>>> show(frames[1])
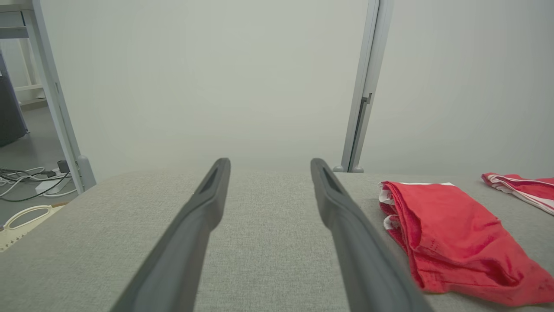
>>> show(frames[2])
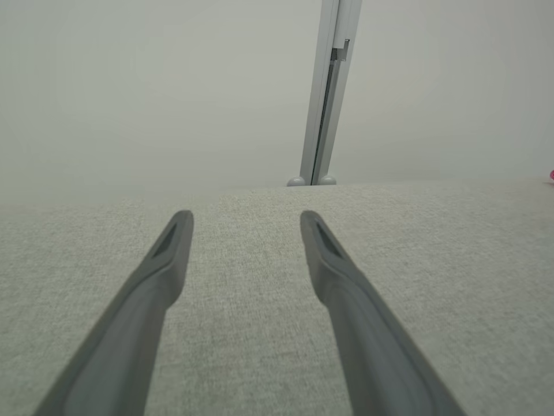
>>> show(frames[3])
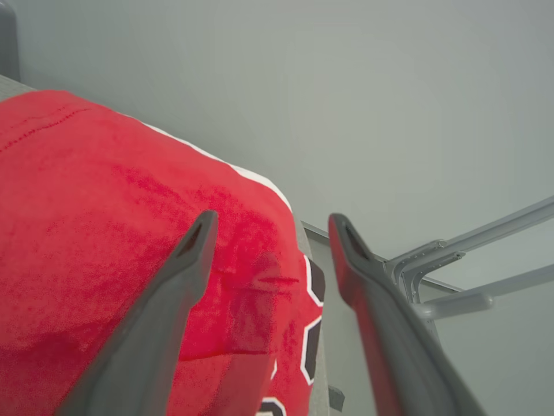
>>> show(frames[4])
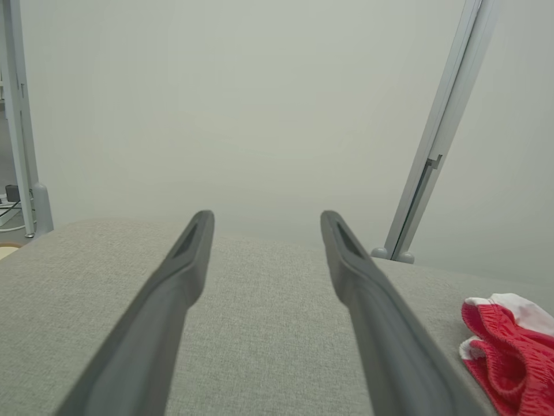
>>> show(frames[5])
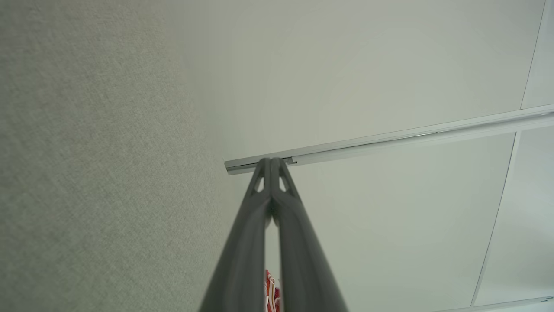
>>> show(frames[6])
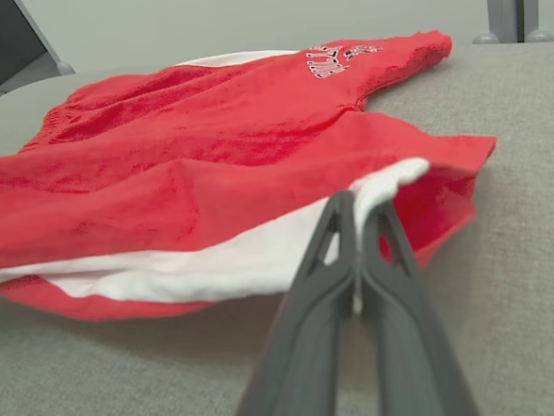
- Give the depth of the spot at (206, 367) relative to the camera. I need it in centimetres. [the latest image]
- The spot at (206, 367) has a depth from the camera of 18.8 centimetres.
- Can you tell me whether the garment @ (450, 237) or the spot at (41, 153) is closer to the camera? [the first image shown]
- Weighing the garment @ (450, 237) against the spot at (41, 153) for camera distance, the nearer is the garment @ (450, 237).
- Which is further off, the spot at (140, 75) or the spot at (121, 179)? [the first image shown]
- Between the spot at (140, 75) and the spot at (121, 179), the greater distance from the camera belongs to the spot at (140, 75).
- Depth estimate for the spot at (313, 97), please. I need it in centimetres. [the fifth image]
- The spot at (313, 97) is at a depth of 66.7 centimetres.
